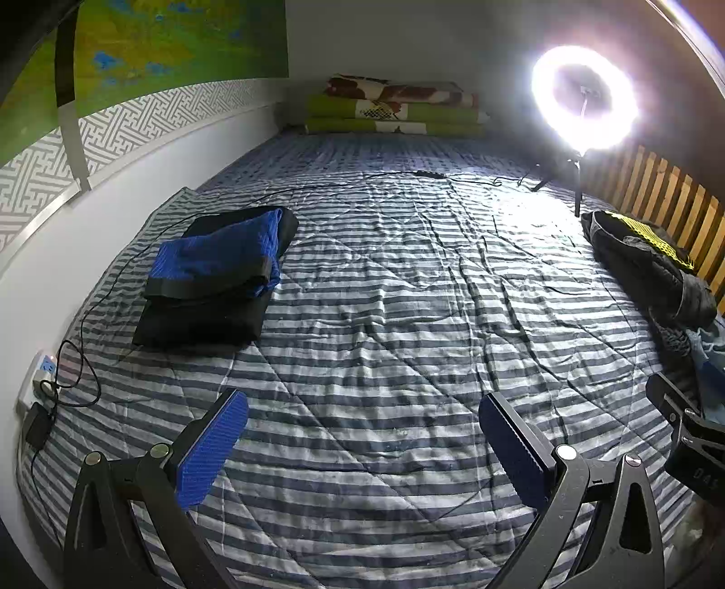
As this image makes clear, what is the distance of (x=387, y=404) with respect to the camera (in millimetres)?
255

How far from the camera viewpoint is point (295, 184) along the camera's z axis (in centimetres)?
65.8

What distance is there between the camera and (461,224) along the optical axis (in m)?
0.480

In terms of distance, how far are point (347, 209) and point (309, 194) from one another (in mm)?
134

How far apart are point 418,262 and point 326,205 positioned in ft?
0.844

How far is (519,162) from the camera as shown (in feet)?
2.800

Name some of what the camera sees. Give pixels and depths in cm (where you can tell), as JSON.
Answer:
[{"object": "power strip", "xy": [43, 376]}, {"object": "striped bed", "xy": [385, 317], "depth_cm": 33.1}, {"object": "lit ring light", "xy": [585, 100]}]

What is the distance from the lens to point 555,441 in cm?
20.7

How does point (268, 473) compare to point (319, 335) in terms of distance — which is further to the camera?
point (319, 335)

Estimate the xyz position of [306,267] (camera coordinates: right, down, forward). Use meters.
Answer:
(-0.084, -0.057, 0.407)

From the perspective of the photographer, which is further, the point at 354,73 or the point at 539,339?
the point at 354,73

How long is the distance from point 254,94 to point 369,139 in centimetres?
61.5

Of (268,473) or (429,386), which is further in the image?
(429,386)

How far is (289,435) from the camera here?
23.5cm

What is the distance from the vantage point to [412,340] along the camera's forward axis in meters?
0.307

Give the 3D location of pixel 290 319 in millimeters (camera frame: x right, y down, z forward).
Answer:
(-90, 17, 336)

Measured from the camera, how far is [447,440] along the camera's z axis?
22.5 centimetres

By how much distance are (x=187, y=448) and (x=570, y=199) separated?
0.945 meters
